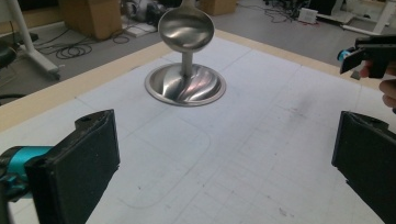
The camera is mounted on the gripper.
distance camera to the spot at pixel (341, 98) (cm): 44.3
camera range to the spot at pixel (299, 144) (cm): 33.6
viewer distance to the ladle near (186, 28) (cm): 33.4
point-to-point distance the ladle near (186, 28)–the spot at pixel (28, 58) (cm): 187.9
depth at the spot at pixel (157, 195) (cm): 25.6
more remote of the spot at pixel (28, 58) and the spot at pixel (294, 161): spot at pixel (28, 58)
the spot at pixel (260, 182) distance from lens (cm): 27.8
